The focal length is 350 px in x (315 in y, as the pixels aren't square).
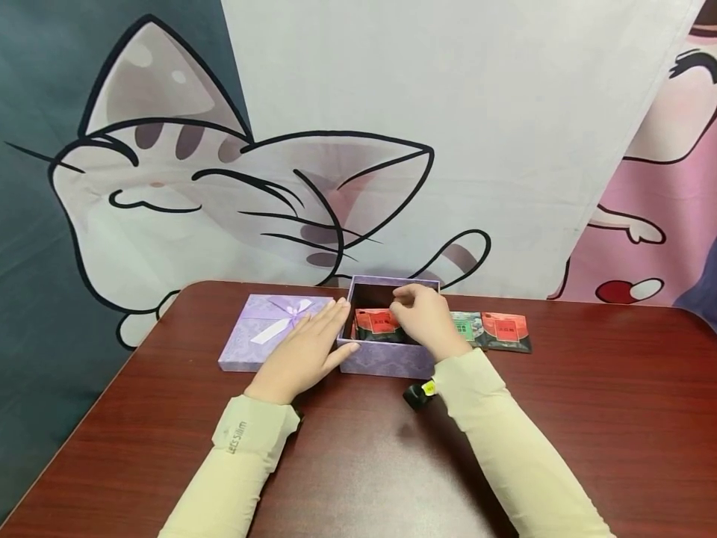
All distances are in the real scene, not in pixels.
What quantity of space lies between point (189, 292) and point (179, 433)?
0.31m

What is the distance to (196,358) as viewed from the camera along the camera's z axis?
0.59 metres

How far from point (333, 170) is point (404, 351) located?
0.30 meters

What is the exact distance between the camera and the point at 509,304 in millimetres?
655

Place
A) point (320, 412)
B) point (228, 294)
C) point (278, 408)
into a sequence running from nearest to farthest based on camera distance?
point (278, 408)
point (320, 412)
point (228, 294)

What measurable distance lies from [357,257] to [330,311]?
15.6 centimetres

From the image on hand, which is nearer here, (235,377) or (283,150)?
(283,150)

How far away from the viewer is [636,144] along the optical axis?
426mm

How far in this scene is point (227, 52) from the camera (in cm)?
42.0

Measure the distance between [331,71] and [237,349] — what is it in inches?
17.41

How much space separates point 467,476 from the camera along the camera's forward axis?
422mm

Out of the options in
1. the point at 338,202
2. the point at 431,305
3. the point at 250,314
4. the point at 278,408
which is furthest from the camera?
the point at 250,314

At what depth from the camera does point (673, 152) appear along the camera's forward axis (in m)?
0.43

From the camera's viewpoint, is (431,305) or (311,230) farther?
(311,230)

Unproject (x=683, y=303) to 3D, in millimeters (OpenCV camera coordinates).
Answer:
(623, 72, 609)

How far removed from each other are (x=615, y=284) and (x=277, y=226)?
62.5 cm

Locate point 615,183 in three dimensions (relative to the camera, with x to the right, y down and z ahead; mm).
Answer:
(370, -137, 467)

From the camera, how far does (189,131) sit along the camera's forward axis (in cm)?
50.7

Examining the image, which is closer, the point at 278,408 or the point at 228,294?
the point at 278,408

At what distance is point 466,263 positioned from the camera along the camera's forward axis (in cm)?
60.3

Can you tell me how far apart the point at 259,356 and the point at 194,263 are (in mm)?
246

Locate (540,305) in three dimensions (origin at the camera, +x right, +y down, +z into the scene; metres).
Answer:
(0.357, 0.080, 0.650)

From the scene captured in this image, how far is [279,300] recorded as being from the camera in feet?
2.06
